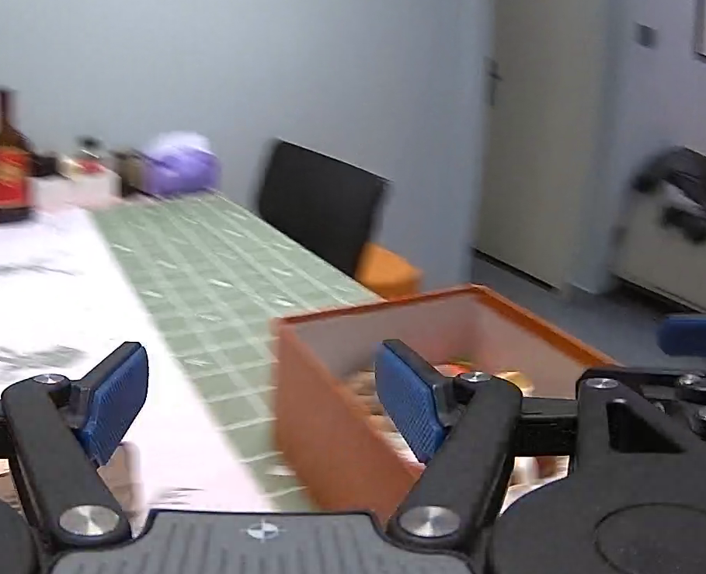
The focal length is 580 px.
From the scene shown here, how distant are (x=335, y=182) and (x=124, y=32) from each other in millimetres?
569

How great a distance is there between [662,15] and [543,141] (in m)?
0.881

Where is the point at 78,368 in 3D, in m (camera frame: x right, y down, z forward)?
(-0.274, 0.089, 0.540)

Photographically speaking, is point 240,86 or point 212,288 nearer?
point 212,288

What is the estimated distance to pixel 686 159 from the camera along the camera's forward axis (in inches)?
93.27

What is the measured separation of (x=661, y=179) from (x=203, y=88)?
2.096 metres

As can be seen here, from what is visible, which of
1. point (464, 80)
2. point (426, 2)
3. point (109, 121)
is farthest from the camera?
point (464, 80)

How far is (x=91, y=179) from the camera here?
1060 millimetres

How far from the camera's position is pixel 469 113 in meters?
1.680

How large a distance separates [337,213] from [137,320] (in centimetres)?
41.0

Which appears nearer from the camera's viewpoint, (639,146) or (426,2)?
(426,2)

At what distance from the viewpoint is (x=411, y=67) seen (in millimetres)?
1503

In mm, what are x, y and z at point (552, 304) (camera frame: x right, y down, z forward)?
(943, 98, 2626)

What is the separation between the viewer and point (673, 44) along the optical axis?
2.351 metres

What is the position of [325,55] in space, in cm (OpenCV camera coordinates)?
(-5.7, -56.6, 134.6)

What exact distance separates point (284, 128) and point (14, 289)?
2.724ft

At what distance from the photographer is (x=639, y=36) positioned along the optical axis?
86.49 inches

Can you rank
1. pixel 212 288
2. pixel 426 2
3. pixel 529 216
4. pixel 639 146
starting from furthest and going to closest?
pixel 529 216, pixel 639 146, pixel 426 2, pixel 212 288

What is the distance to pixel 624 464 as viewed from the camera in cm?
7.4

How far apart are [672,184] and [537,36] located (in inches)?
37.76

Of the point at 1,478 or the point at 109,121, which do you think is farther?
the point at 109,121

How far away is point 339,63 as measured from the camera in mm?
1375

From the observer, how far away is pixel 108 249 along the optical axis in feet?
2.811
